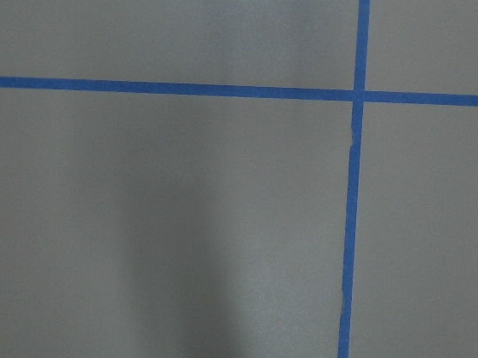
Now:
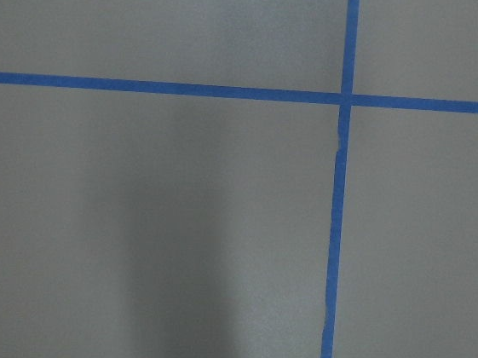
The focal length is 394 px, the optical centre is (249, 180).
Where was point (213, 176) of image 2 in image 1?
[231, 173]
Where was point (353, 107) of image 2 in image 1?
[365, 103]
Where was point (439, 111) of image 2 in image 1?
[449, 105]
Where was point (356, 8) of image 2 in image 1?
[367, 6]
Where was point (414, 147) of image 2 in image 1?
[425, 140]
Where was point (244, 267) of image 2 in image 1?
[263, 259]
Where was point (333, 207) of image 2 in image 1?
[348, 200]
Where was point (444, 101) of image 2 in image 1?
[454, 95]
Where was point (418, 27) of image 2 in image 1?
[428, 24]
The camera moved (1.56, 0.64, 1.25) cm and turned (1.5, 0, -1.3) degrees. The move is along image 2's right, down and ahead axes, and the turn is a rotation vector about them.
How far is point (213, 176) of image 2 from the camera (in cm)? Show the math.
In image 1: (231, 173)
Lens distortion: small
Corrected for the turn = (231, 173) rotated by (-1.5, 0, 1.3) degrees = (231, 183)
Disparity in x = 231 − 213 = 18 px
Pixels from centre = 231 − 249 = -18 px
Depth = (focal length × move right − pixels from centre × move ahead) ÷ disparity = (394 × 1.56 − (-18) × 1.25) ÷ 18 = (614.64 − (-22.5)) ÷ 18 = 637.14 ÷ 18 = 35.4 cm
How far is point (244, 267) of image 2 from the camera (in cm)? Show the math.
In image 1: (263, 259)
Lens distortion: small
Corrected for the turn = (263, 259) rotated by (-1.5, 0, 1.3) degrees = (261, 270)
Disparity in x = 261 − 244 = 17 px
Pixels from centre = 261 − 249 = 12 px
Depth = (focal length × move right − pixels from centre × move ahead) ÷ disparity = (394 × 1.56 − 12 × 1.25) ÷ 17 = (614.64 − 15) ÷ 17 = 599.64 ÷ 17 = 35.3 cm
